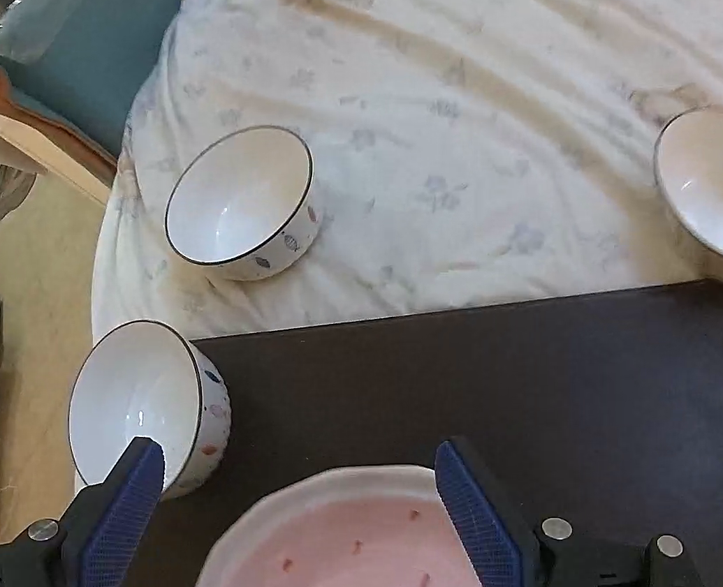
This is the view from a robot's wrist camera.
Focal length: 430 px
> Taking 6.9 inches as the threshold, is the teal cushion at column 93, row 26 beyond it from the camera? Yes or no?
Yes.
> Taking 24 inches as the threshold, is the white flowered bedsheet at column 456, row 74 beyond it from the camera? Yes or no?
No.
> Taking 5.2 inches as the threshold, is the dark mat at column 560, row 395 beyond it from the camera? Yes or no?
Yes.
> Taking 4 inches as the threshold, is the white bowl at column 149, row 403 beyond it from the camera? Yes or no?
Yes.
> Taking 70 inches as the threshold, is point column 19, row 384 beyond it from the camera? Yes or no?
No.
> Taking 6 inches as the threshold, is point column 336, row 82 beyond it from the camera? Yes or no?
Yes.
